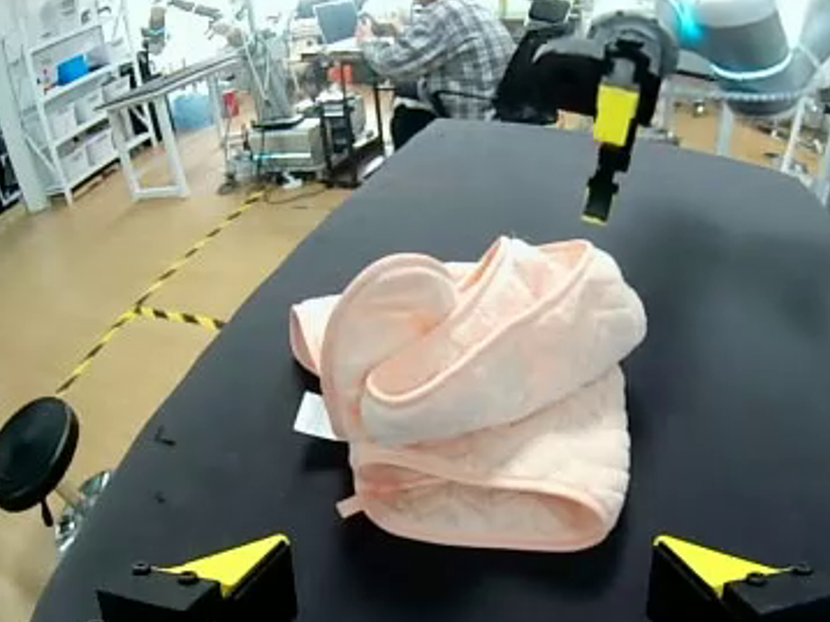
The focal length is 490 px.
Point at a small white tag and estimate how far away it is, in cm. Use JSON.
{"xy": [314, 421], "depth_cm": 31.4}
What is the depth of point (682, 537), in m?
0.257
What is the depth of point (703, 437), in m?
0.309
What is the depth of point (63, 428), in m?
0.829
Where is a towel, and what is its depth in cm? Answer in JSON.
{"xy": [474, 386], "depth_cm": 23.5}
